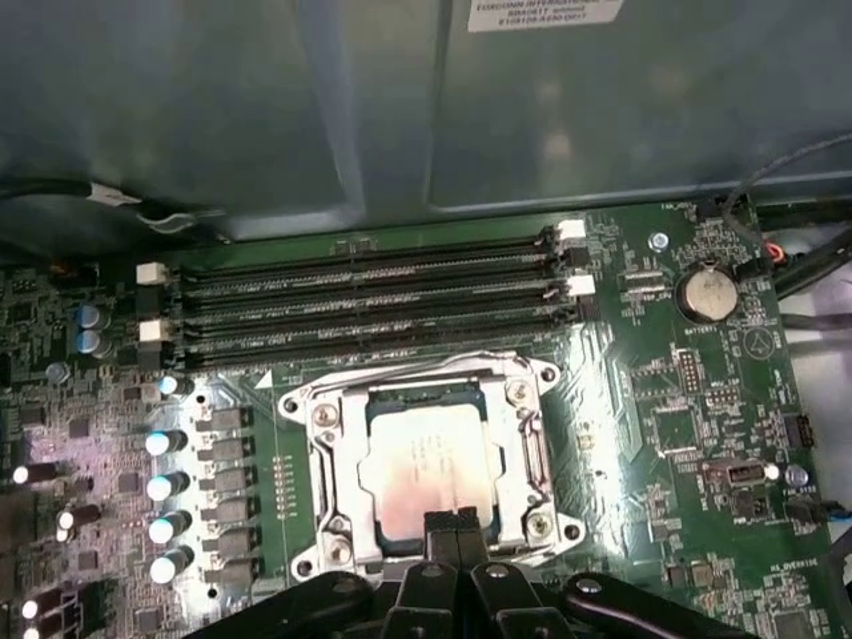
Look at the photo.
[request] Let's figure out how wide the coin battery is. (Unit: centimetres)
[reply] around 2.4 cm
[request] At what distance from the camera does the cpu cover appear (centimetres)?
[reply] around 18.1 cm
